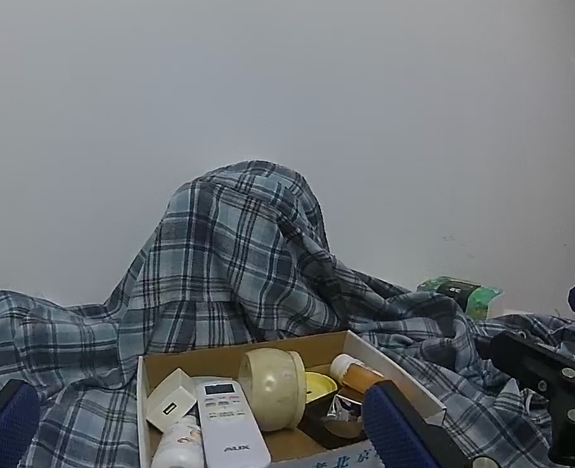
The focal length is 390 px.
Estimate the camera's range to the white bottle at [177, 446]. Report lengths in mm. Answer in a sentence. From the viewpoint of this photo, the white bottle at [177, 446] is 229 mm away.
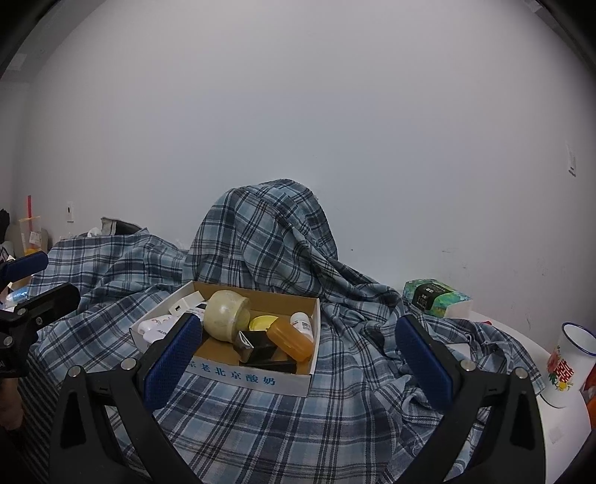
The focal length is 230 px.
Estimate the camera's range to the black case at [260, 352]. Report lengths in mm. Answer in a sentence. From the viewpoint of this photo, the black case at [260, 352] is 245 mm away.
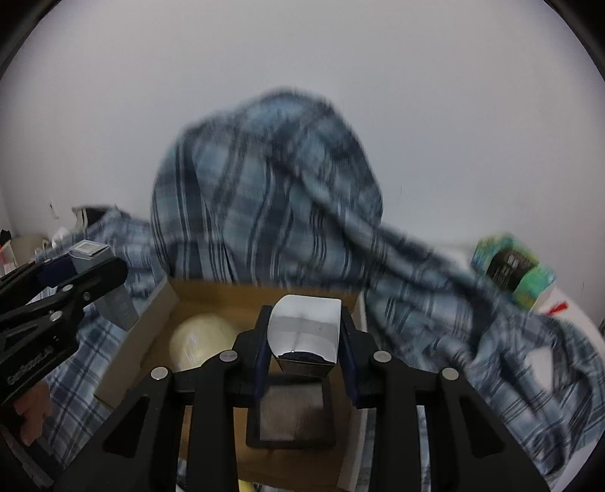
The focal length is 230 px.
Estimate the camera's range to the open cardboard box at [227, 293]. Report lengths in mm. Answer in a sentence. From the viewpoint of this photo, the open cardboard box at [227, 293] is 256 mm away.
